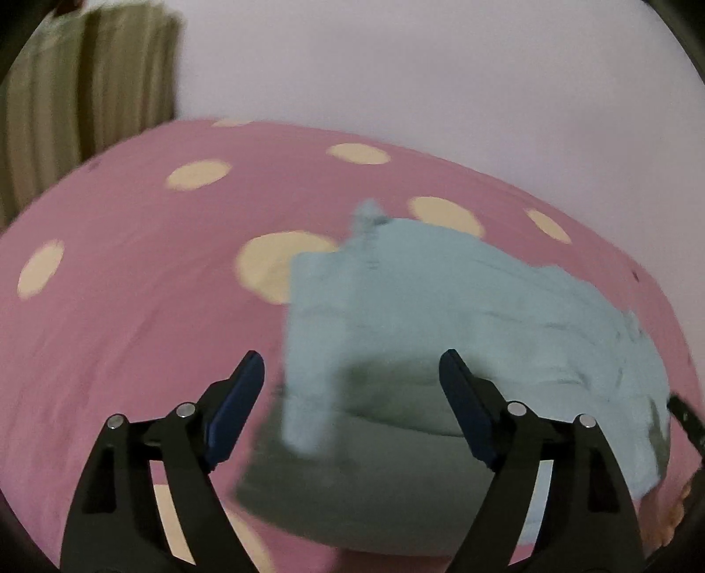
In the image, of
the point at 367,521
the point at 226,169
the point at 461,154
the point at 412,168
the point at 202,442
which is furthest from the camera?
the point at 461,154

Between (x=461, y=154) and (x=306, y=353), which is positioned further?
(x=461, y=154)

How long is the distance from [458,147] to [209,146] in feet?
1.80

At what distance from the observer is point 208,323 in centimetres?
19.6

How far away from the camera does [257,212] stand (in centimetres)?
30.4

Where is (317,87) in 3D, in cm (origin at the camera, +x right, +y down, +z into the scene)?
(-8.1, -49.2, 53.7)

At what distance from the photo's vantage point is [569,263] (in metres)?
0.36

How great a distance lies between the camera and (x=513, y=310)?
0.800ft

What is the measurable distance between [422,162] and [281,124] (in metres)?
0.36

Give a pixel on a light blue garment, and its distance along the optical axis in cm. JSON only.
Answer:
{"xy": [463, 326], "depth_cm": 22.4}

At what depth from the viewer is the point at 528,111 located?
428mm

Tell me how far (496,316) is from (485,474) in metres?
0.15

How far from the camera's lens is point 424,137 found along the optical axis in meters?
0.56

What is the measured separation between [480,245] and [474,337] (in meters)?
0.13

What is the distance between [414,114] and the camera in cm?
53.0

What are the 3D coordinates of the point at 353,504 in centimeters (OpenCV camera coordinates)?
(0.2, 12.9, 12.5)

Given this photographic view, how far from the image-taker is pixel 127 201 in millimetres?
297

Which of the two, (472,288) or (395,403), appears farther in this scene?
(472,288)
